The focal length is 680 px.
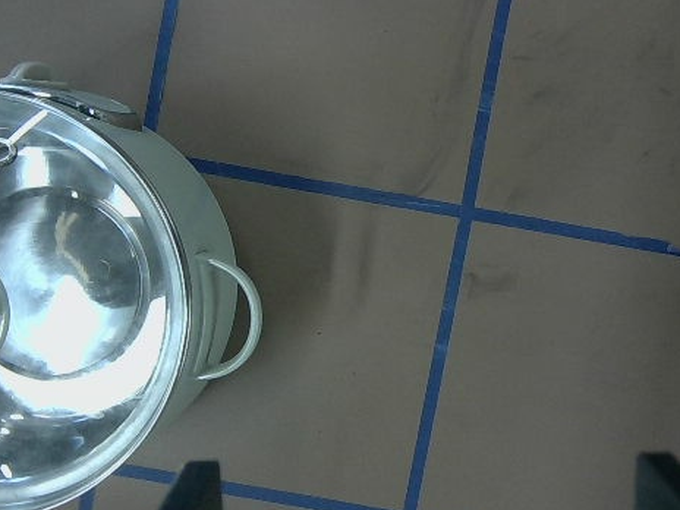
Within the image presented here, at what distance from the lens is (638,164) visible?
1.612ft

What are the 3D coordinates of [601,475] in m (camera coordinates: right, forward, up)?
(0.200, 0.516, -0.168)

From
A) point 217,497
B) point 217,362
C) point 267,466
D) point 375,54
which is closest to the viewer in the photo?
point 217,497

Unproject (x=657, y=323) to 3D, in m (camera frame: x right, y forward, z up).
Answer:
(0.239, 0.503, -0.052)

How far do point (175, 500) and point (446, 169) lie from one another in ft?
1.314

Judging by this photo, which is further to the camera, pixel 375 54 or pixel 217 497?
pixel 375 54

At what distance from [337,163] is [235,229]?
9.1 cm

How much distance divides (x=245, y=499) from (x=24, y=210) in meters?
0.267

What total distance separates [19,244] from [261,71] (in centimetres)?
20.4

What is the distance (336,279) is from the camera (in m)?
0.513

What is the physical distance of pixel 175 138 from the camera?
509 mm

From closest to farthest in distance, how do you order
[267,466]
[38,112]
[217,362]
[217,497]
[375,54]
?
1. [217,497]
2. [38,112]
3. [217,362]
4. [375,54]
5. [267,466]

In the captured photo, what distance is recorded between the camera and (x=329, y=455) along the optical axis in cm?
52.7

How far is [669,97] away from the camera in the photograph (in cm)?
48.5

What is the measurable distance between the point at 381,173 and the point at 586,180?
15.4 centimetres

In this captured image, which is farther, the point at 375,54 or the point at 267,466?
the point at 267,466

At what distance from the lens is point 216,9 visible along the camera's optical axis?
49.7 cm

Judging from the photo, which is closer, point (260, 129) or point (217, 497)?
point (217, 497)

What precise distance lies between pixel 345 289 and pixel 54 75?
26.8cm

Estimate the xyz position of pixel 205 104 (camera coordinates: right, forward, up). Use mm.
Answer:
(-100, 505, 112)

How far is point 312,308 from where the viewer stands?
0.516 m

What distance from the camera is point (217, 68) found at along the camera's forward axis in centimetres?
50.2

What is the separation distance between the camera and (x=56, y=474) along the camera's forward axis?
39.6 cm
